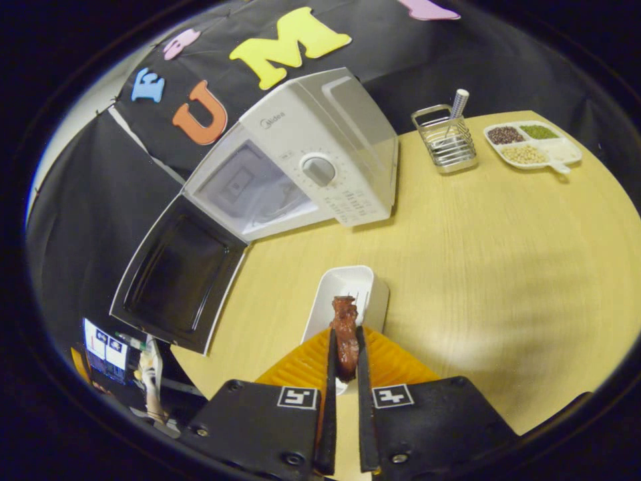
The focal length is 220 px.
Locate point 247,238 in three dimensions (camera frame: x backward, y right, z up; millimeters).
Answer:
(-523, -187, 5)

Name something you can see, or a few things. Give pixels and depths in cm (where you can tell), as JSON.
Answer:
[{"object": "divided dish", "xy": [533, 143]}, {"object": "small tray", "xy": [354, 280], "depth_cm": 23.9}, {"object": "microwave", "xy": [308, 166], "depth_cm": 22.8}, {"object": "table", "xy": [508, 267], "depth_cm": 15.2}, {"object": "food", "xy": [345, 334], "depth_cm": 12.1}, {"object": "wire holder", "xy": [445, 139]}]

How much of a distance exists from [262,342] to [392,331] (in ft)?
0.695

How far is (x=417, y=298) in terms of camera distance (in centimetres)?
20.2

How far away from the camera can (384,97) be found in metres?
0.453

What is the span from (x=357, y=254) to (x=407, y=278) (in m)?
0.090

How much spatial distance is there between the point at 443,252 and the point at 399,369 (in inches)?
7.05

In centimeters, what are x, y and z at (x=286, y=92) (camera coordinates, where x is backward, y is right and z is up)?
(-15.9, -3.6, 16.2)

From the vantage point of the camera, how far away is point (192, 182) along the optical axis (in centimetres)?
36.8

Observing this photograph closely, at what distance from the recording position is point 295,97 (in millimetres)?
165

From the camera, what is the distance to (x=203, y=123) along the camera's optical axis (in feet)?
2.156

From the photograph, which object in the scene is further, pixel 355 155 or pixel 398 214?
pixel 398 214

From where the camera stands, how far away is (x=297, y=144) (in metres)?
0.211

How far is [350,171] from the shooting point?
0.741 feet

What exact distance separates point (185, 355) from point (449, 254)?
0.671m

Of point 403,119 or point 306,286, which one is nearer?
point 306,286

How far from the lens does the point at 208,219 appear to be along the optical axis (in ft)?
1.540
